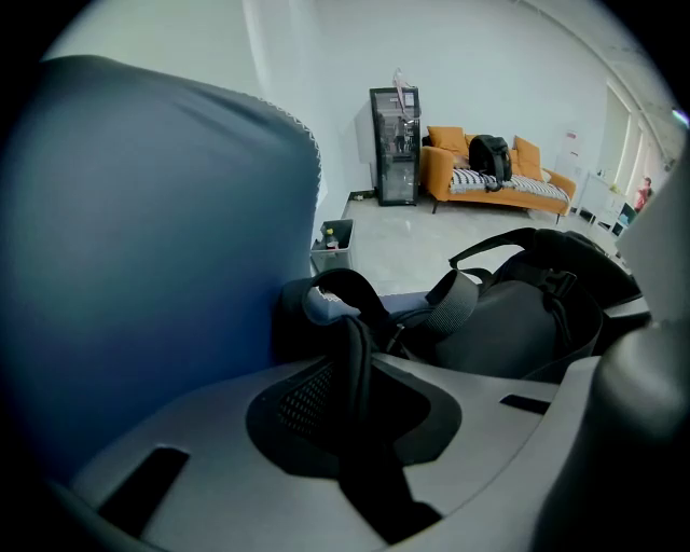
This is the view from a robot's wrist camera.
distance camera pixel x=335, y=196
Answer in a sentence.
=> Measured from the camera, pixel x=335, y=196 is 1.049 meters away.
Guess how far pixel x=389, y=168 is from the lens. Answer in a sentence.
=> Pixel x=389, y=168 appears at a camera distance of 1.242 meters.
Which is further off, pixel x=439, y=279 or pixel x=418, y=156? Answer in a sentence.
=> Ranking pixel x=439, y=279 and pixel x=418, y=156 by depth, the farther comes out as pixel x=418, y=156.
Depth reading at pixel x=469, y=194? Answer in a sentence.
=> Measured from the camera, pixel x=469, y=194 is 1.036 meters away.
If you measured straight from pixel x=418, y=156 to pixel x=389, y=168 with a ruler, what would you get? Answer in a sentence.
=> The distance from pixel x=418, y=156 to pixel x=389, y=168 is 0.273 meters.
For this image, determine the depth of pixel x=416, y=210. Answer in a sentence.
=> The camera depth at pixel x=416, y=210 is 1.352 meters.
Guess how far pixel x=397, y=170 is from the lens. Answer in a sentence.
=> Pixel x=397, y=170 is at a depth of 1.250 meters.
